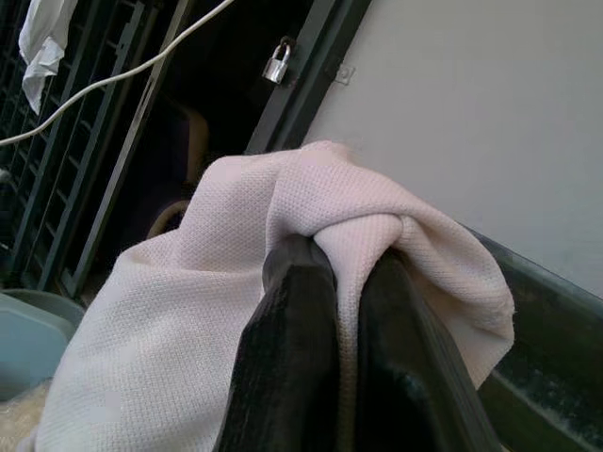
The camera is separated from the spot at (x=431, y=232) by 7.9 centimeters.
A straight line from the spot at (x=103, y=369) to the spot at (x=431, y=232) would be 8.2 centimeters long.
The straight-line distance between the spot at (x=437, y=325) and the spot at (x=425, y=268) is 1.9 centimeters.
